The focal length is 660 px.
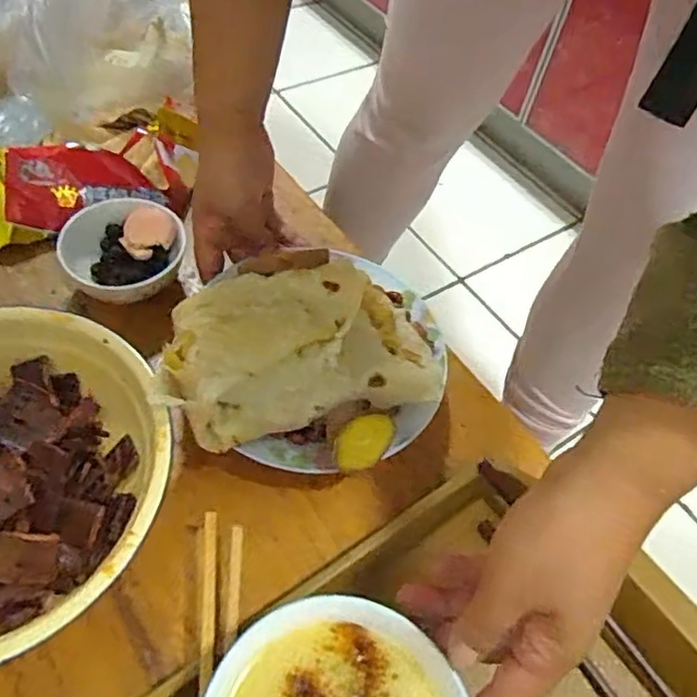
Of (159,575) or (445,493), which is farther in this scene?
(445,493)

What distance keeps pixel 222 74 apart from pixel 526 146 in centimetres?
91.8

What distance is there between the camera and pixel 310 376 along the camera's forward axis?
16.80 inches

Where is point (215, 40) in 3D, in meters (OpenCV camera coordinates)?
(-0.096, -0.221, 0.447)

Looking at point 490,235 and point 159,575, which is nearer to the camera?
point 159,575

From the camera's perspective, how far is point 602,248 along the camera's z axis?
2.017ft

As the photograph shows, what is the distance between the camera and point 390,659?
1.205 ft

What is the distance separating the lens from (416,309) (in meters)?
0.526

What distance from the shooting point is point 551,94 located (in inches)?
44.79

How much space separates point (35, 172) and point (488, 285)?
3.152 ft

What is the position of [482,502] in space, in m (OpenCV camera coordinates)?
(0.091, 0.103, 0.466)

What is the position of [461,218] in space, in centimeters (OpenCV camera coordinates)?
(22.0, -25.9, 127.6)

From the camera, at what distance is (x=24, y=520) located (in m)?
0.388

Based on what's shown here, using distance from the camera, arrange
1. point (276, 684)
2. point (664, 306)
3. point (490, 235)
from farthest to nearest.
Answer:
point (490, 235)
point (276, 684)
point (664, 306)

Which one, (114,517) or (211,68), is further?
(211,68)

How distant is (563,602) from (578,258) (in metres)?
0.419

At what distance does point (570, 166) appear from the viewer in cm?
122.8

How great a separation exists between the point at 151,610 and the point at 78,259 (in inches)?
10.63

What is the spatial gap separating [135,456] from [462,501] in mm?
222

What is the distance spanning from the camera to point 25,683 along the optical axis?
378 millimetres

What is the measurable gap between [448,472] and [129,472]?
221mm

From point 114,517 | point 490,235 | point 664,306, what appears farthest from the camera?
point 490,235

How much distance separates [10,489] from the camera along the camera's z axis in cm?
39.1
